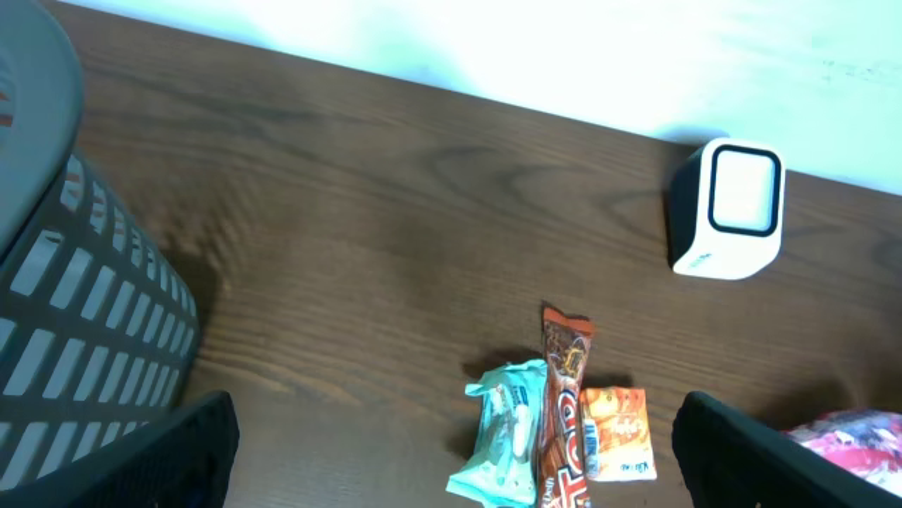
the pale green packet at <496, 477> up/down from approach axis (gripper frame) (cm; use signs: + is down): 23.5
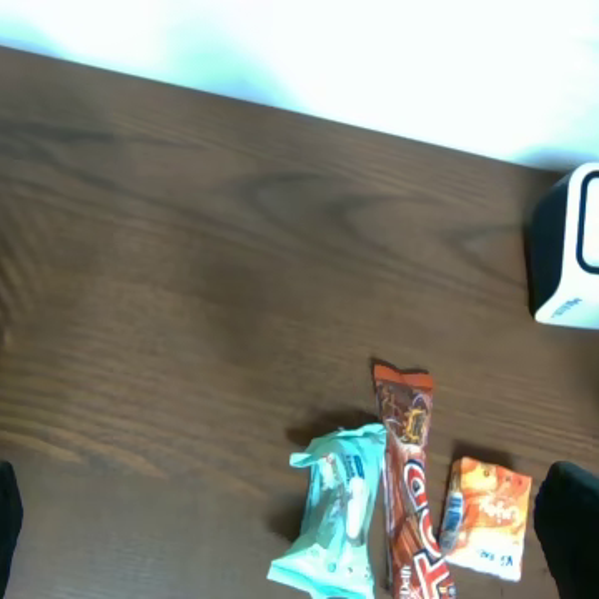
the pale green packet at <323, 566> up/down from approach axis (gripper frame) (cm; use signs: + is down): 23.7
